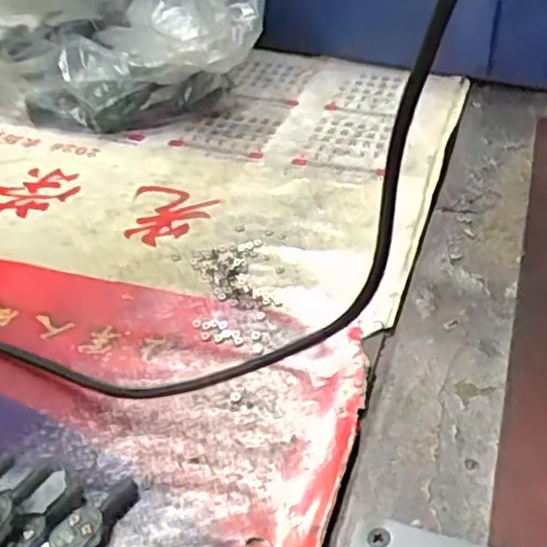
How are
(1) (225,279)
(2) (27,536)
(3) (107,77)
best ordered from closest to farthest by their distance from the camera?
(2) (27,536)
(1) (225,279)
(3) (107,77)

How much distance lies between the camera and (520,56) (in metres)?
0.479

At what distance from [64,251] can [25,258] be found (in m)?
0.019

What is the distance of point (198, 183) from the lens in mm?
414

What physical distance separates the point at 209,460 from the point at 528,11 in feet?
1.218

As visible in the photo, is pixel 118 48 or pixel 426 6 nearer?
pixel 118 48

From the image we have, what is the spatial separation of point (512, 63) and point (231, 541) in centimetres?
39.3

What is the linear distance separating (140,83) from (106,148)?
4.5 centimetres

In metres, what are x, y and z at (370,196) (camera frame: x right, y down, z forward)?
(0.057, -0.043, 0.389)

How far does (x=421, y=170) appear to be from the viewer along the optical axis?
40.5cm

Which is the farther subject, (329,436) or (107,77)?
(107,77)

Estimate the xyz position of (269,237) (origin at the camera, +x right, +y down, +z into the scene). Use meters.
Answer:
(-0.001, -0.019, 0.372)

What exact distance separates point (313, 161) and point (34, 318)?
0.613ft

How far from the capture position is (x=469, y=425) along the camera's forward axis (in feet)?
0.886

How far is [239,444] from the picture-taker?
10.68 inches

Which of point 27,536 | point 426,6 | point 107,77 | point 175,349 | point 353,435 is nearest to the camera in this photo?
point 27,536

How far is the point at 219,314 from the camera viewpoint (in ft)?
1.081

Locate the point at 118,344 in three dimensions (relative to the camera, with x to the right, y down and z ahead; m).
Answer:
(-0.069, 0.033, 0.321)

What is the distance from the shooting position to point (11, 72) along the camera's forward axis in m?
0.478

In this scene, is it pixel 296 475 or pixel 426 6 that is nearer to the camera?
pixel 296 475

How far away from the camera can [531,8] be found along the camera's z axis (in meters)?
0.456

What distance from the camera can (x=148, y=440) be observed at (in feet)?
0.911

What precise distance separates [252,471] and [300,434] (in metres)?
0.025
